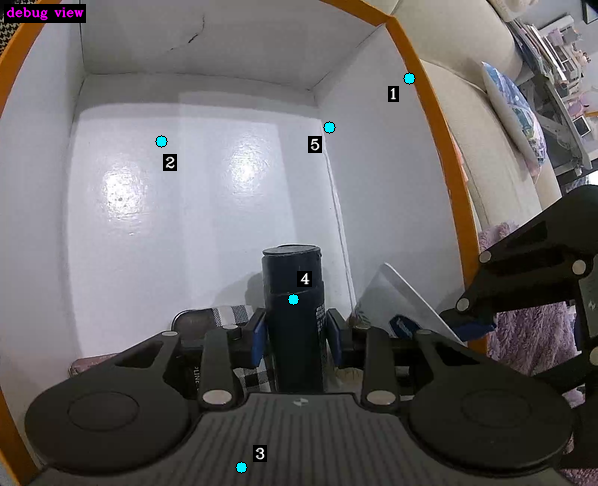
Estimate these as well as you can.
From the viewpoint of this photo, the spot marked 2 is 16.4 cm away.
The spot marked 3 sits 3.8 cm from the camera.
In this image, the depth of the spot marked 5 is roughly 22.4 cm.
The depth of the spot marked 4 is 12.7 cm.
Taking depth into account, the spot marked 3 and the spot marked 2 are 18.9 cm apart.
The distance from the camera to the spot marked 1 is 14.6 cm.
